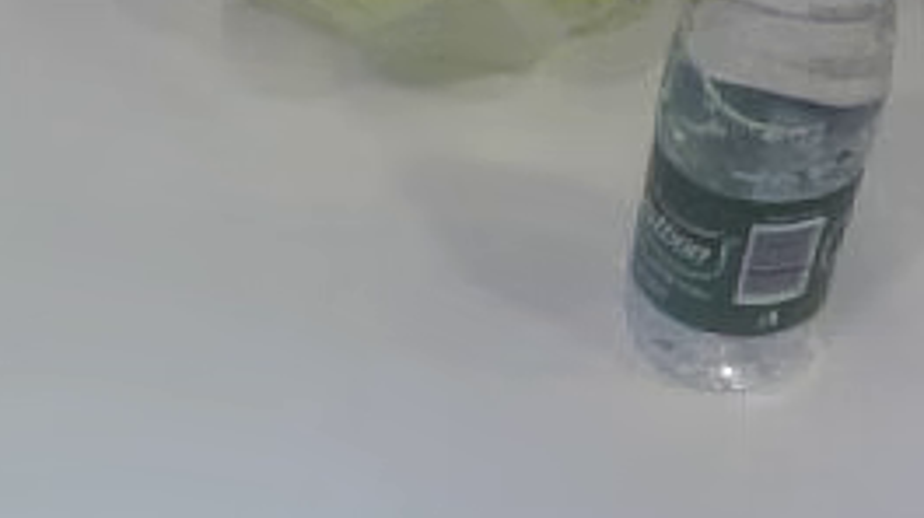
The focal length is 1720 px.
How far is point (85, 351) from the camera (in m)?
0.552
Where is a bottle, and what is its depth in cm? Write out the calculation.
Location: (764, 138)
Edge pixels: (669, 60), (877, 120)
Span in pixels = √((877 - 669)² + (120 - 60)²) = 216 px
True span ≈ 5.8 cm
Depth = focal length · true span / span in pixels = 1720 · 5.8 / 216 = 46.2 cm
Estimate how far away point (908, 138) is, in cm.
60.6
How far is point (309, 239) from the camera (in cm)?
58.3
